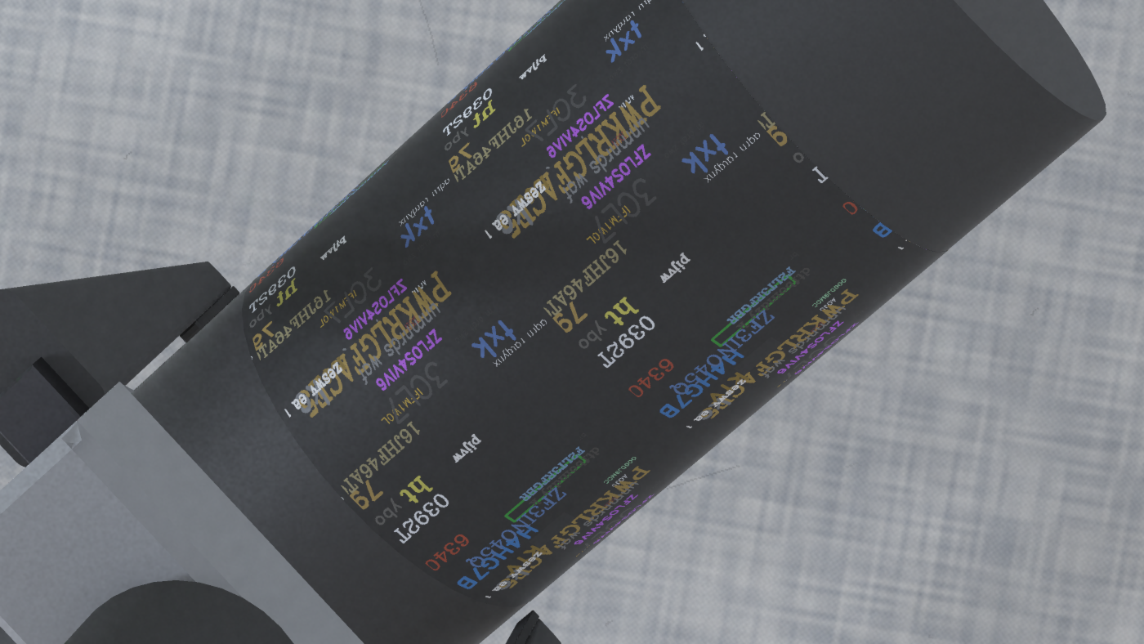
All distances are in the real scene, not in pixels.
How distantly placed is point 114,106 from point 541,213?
0.261m

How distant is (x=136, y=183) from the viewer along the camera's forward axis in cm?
88.3

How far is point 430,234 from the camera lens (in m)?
0.662

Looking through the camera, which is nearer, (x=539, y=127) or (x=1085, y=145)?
(x=539, y=127)

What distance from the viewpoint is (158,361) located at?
885 mm

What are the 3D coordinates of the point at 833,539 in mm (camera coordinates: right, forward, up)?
(68, 886, -57)

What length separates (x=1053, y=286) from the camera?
34.83 inches

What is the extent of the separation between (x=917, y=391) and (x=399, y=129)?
150 mm

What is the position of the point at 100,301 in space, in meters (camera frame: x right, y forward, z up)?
(-0.086, 0.625, 0.004)

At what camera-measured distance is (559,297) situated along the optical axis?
0.650 metres

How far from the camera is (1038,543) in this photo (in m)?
0.886

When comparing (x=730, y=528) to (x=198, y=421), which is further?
(x=730, y=528)

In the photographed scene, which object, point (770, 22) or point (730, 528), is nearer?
point (770, 22)

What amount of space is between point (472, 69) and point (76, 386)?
0.303 meters

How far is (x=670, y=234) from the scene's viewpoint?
0.643 metres

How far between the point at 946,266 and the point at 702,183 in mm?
256

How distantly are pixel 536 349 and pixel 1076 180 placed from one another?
10.69 inches

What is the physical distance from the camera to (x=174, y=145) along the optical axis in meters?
0.883

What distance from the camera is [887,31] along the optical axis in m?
0.625

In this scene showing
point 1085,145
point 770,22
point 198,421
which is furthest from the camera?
point 1085,145

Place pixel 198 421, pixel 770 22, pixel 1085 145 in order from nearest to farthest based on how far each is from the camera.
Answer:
pixel 770 22 → pixel 198 421 → pixel 1085 145

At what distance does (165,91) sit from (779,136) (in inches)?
11.36

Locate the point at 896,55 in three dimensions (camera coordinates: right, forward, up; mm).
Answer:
(60, 626, 49)
